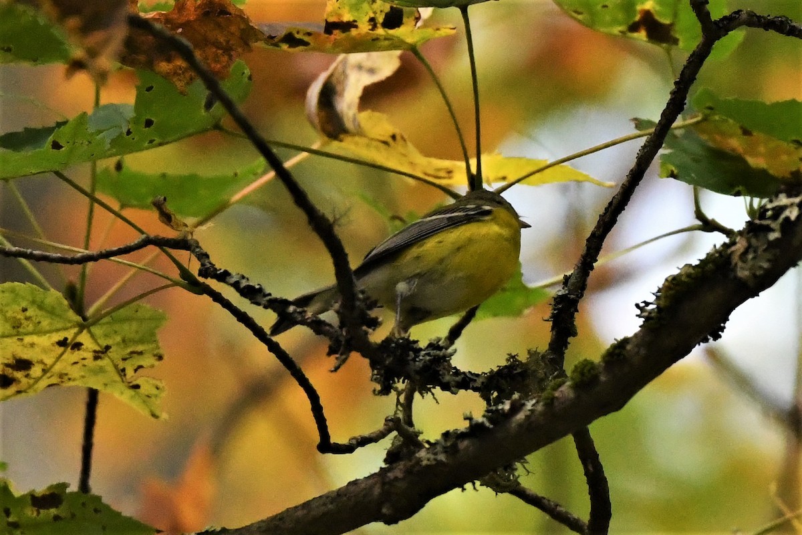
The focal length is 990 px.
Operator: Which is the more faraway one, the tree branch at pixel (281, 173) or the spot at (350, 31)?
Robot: The spot at (350, 31) is farther.
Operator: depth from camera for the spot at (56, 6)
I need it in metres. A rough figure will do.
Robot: 0.35 metres, roughly.
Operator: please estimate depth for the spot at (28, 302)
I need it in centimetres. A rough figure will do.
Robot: Roughly 53 centimetres from the viewpoint.
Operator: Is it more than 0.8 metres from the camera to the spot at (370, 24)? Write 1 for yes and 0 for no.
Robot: 0
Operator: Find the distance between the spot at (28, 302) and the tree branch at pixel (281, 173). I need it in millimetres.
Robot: Approximately 212 millimetres.
